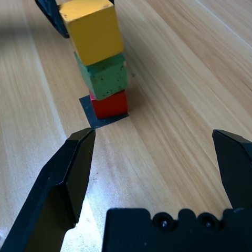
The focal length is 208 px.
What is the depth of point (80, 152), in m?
0.10
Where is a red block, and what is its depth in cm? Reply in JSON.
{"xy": [109, 104], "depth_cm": 23.5}
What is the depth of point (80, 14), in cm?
15.8
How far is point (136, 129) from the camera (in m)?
0.25
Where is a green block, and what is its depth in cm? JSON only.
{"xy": [103, 76], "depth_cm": 19.8}
